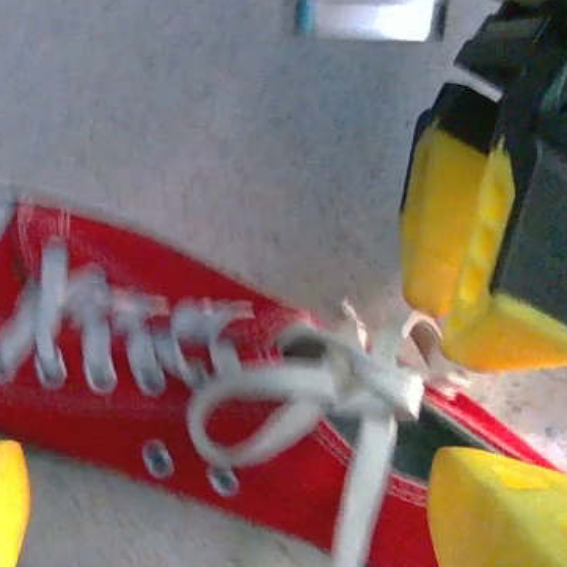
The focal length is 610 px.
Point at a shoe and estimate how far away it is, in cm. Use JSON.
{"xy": [32, 319], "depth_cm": 19.1}
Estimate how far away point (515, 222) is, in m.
0.14
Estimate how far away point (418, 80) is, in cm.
31.7
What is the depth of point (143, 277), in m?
0.21
